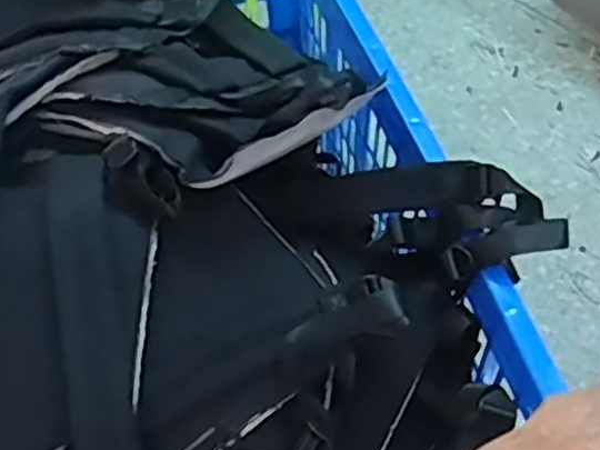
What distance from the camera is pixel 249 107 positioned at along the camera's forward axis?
771 millimetres

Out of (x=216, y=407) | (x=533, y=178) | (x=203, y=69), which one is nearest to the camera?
(x=216, y=407)

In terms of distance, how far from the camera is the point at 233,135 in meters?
0.732

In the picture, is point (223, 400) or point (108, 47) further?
point (108, 47)

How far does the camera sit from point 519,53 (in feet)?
5.066

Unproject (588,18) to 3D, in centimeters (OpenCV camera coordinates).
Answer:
(65.5, -47.0, 174.1)

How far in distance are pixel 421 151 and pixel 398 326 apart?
0.206 meters

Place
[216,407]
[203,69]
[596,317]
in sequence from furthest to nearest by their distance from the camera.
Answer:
[596,317] > [203,69] > [216,407]

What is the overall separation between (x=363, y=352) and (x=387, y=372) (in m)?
0.027

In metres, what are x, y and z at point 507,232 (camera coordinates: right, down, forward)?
(0.186, 0.007, 0.691)

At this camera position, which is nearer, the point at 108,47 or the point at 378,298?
the point at 378,298

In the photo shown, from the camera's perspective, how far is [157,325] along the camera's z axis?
2.154ft

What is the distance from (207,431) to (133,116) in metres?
0.298

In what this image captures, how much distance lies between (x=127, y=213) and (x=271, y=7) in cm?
52.4

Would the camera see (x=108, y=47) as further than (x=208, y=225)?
Yes

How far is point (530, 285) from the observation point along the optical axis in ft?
3.947

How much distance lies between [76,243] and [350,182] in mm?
275

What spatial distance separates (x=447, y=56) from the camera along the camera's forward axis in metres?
1.553

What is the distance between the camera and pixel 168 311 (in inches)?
26.06

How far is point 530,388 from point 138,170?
15.14 inches

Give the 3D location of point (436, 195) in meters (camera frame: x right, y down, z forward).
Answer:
(0.131, -0.029, 0.745)

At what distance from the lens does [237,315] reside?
0.659 meters

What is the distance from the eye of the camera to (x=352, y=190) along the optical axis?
80.0 cm
